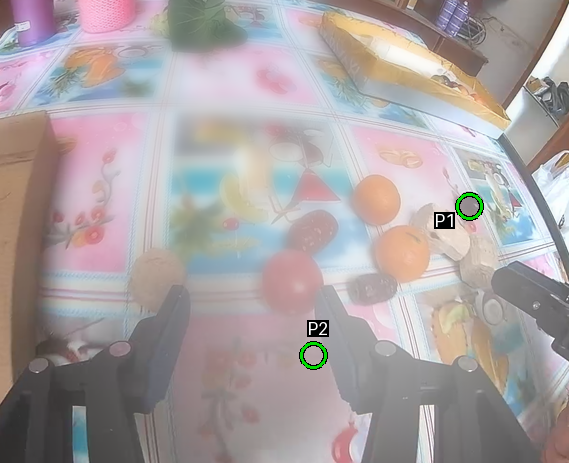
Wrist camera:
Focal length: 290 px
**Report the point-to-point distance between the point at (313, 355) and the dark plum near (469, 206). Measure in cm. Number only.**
18.8

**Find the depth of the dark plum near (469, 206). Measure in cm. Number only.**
21.8

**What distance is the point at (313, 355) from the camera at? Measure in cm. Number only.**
13.7

